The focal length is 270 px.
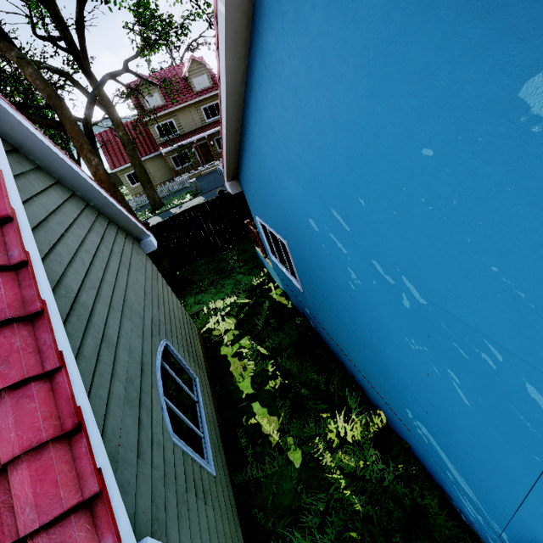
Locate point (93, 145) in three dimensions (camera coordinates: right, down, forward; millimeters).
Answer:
(-5647, -4003, 8625)

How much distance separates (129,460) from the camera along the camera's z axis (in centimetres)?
253

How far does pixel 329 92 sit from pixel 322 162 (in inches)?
26.9

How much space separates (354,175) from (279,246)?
420 cm

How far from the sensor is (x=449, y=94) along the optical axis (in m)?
1.34

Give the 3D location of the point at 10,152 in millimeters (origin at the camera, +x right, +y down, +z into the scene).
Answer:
(-3093, -1413, 3219)

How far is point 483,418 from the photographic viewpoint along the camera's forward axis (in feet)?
7.62

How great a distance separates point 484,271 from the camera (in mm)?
1635

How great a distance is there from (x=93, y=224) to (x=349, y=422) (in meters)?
5.79

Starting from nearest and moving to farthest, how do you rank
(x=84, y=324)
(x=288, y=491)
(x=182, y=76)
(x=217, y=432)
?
(x=84, y=324), (x=288, y=491), (x=217, y=432), (x=182, y=76)

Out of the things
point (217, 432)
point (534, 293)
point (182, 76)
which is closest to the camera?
point (534, 293)

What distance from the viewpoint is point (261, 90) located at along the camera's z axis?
3297 mm

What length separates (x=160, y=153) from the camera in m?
28.6

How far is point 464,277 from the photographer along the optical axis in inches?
70.4

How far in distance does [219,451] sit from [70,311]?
3707mm

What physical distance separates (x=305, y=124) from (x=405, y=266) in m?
1.69

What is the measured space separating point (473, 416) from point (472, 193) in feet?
6.88

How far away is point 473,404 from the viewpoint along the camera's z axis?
92.4 inches

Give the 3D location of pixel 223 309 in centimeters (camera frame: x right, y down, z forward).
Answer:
(-168, 132, 951)

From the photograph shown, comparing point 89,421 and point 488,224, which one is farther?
point 89,421

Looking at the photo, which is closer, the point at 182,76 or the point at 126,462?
the point at 126,462

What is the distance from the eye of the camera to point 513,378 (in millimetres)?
1812

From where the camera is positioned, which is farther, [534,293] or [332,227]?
[332,227]
